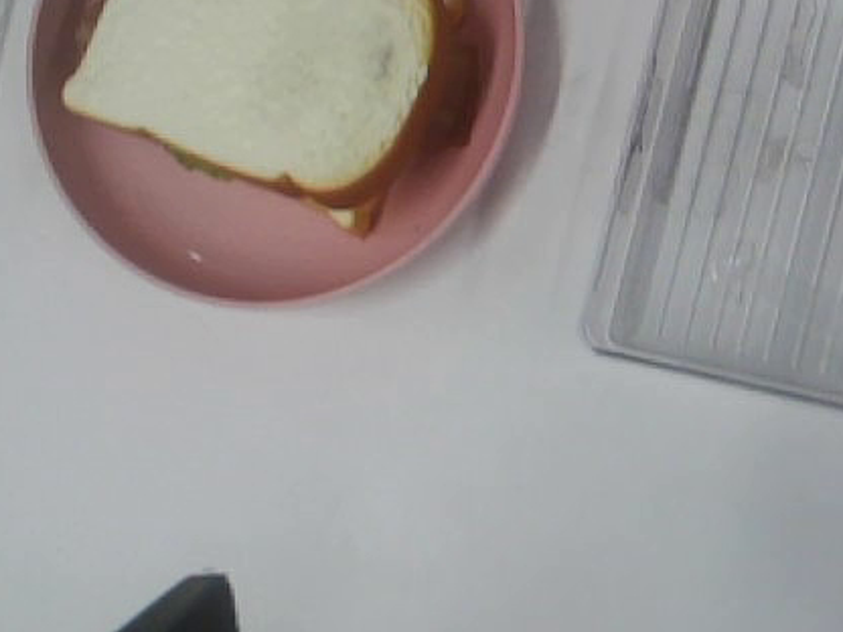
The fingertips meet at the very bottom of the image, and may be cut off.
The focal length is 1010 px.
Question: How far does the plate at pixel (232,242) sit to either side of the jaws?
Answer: Left: 4.6 inches

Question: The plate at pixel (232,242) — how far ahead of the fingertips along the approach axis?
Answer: Around 12.5 inches

